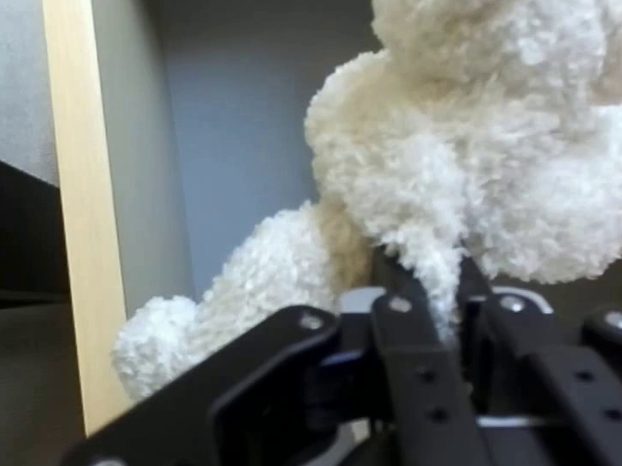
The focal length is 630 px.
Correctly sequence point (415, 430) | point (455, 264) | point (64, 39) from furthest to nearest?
point (64, 39)
point (455, 264)
point (415, 430)

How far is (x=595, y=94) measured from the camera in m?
0.149

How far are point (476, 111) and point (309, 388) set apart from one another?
76mm

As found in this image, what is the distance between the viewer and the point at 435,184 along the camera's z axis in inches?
5.81

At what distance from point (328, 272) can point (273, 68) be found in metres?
0.369

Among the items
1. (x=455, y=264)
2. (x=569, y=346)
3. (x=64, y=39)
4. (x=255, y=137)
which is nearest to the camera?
(x=569, y=346)

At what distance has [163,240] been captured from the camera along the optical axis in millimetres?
407

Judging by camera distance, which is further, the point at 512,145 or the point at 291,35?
the point at 291,35

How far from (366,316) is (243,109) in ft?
1.267

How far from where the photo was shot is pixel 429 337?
115 mm

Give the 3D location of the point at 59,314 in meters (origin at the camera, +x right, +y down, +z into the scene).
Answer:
(-0.403, 0.130, 1.009)

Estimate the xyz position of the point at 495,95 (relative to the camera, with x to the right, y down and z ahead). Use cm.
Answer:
(4.3, -3.2, 14.7)

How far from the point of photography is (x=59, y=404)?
100.1cm

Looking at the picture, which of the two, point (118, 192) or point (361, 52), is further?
point (361, 52)

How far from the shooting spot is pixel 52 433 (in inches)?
39.37

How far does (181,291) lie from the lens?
17.29 inches

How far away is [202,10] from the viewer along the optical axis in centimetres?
50.2

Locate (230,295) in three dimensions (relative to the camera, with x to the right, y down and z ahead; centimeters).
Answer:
(-2.1, 1.6, 16.4)

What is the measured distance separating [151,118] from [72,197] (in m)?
0.129

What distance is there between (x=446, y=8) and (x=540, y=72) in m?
0.026

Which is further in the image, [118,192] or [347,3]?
[347,3]

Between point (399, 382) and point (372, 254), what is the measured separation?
0.064 meters

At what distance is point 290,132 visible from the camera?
49.5 centimetres
